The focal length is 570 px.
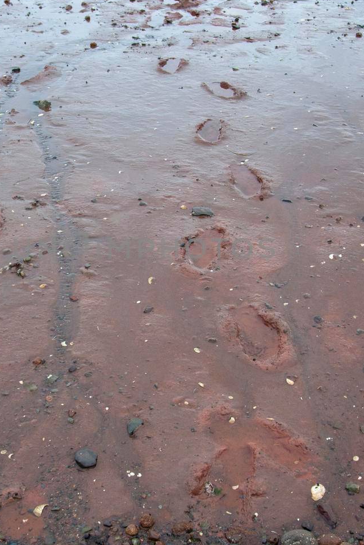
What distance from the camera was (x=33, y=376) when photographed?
3.36m

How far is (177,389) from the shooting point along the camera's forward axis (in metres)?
3.35

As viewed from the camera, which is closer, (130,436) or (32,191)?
(130,436)

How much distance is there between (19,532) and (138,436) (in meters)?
0.76

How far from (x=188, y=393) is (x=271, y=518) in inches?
31.9

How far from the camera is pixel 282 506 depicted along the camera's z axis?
2850mm

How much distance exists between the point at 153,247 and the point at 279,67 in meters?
3.73

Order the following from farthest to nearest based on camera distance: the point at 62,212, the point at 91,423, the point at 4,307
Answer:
the point at 62,212
the point at 4,307
the point at 91,423

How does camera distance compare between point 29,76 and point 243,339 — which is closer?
point 243,339

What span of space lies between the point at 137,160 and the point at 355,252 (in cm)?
213

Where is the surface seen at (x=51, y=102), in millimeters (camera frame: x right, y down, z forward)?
(-1432, -1862, 6045)

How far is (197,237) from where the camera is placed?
4395 mm

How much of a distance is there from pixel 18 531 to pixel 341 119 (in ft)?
16.3

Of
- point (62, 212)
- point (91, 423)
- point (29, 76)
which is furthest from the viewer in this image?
point (29, 76)

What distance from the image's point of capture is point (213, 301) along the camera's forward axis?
3899 millimetres

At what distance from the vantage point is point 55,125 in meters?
5.68

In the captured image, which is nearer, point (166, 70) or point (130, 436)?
point (130, 436)

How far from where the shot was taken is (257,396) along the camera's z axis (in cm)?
336

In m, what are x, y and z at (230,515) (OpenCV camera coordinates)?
(0.23, 1.16, 2.79)

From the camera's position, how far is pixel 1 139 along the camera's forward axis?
5.45m

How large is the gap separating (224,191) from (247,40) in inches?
139

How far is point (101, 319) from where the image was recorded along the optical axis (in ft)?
12.3

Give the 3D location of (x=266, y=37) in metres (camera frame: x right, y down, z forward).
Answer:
(1.12, -3.14, 7.52)
